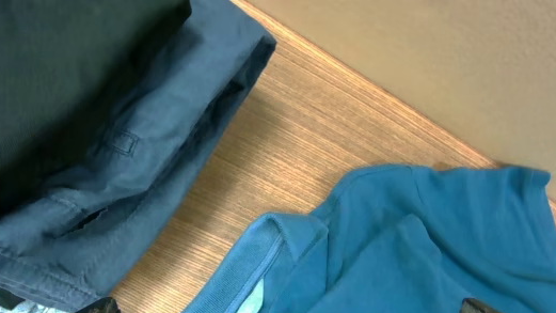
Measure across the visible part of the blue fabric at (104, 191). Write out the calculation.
Physical size ≈ 22.8 cm
Edge pixels: (6, 289), (266, 32)
Size in pixels = √((266 - 6)² + (289 - 32)²) = 366 px
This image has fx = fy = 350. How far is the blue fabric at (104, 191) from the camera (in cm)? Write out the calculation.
Depth = focal length × physical size / size in pixels = 350 × 22.8 / 366 = 21.8 cm
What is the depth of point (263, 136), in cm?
34.5
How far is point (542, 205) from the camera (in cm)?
41.3
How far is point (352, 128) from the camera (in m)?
0.379
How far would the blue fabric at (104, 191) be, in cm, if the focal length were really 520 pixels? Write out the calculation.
Depth = focal length × physical size / size in pixels = 520 × 22.8 / 366 = 32.4 cm
